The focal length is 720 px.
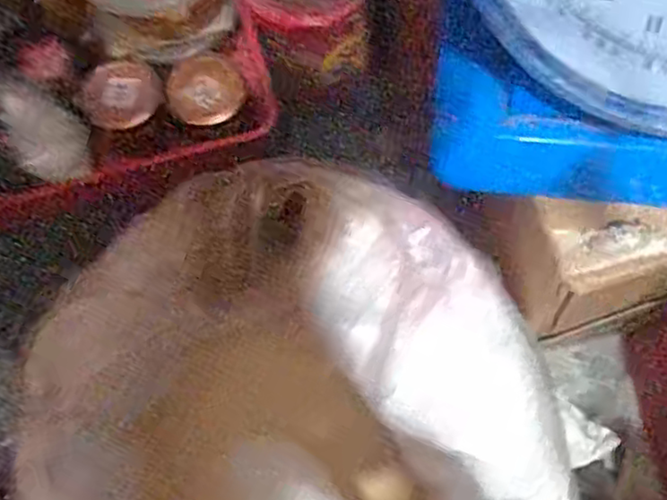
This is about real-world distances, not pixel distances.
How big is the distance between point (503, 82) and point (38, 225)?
458mm

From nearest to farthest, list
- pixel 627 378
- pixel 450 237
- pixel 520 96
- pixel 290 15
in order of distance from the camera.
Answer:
pixel 520 96
pixel 450 237
pixel 290 15
pixel 627 378

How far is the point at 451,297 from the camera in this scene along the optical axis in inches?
14.54

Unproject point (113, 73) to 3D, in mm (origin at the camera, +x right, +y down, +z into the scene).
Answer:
(-168, -135, 559)

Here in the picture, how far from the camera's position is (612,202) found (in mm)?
306

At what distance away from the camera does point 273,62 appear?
0.55 metres

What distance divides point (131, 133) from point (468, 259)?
0.899 ft

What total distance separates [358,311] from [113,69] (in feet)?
1.01

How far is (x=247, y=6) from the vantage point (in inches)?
20.81

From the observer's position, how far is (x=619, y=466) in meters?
0.60

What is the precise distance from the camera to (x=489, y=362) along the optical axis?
1.230ft

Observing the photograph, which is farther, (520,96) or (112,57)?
(112,57)

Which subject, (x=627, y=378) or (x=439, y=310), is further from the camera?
(x=627, y=378)

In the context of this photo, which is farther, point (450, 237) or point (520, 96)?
point (450, 237)

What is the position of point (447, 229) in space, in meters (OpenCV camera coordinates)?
(0.057, -0.010, 0.358)

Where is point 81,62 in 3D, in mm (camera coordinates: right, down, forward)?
(-190, -142, 554)

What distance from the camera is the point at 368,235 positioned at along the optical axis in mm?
363

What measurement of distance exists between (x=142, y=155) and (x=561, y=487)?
13.95 inches

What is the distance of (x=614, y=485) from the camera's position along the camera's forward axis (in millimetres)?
597

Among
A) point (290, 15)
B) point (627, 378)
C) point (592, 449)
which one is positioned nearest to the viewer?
point (592, 449)

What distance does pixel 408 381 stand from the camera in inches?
15.06

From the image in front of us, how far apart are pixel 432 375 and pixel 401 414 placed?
0.03 metres

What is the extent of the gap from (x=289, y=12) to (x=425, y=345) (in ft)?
0.94
